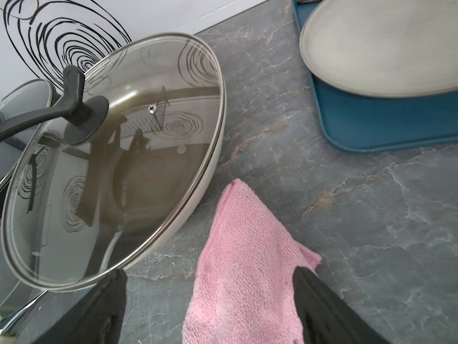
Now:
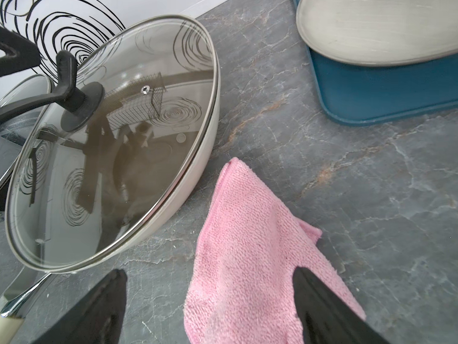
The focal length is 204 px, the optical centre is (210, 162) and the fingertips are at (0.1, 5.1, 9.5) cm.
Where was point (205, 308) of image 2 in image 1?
[204, 331]
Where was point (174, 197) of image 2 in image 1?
[178, 219]
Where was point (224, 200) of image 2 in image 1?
[226, 222]
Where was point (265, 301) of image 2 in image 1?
[265, 327]
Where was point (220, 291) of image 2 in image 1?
[220, 314]
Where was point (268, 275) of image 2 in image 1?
[269, 300]
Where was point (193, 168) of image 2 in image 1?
[200, 189]
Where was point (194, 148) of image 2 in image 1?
[201, 170]
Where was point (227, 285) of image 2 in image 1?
[228, 310]
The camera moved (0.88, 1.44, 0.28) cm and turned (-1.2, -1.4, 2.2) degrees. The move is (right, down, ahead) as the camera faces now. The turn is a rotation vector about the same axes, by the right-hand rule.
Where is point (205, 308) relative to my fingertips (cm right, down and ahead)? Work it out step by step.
In image 1: (204, 331)
Lens distortion: small, but non-square pixels can throw off triangulation
Depth by eye: about 17.8 cm
Right of the camera: about -0.4 cm
Down from the camera: about 12.0 cm
From the fingertips = (right, down, depth) - fingertips = (-0.4, 12.0, 17.8) - (0.1, 5.1, 9.5) = (-0.5, 6.9, 8.3) cm
Between the fingers? no
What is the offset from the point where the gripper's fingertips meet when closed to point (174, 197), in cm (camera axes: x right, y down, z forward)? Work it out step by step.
In image 1: (178, 219)
Lens distortion: small
Without the rotation = (178, 219) rotated by (1.2, 1.4, -2.2) degrees = (185, 215)
Disparity in y = 215 - 197 = 18 px
Pixels from centre = 215 - 162 = 53 px
Depth = (focal length * move down - pixels from centre * move ahead) / disparity = (204 * 1.44 - 53 * 0.28) / 18 = (293.76 - 14.84) / 18 = 278.92 / 18 = 15.5 cm
Right of the camera: about -2.7 cm
Down from the camera: about 2.5 cm
From the fingertips = (right, down, depth) - fingertips = (-2.7, 2.5, 15.5) - (0.1, 5.1, 9.5) = (-2.8, -2.6, 6.0) cm
Between the fingers? no
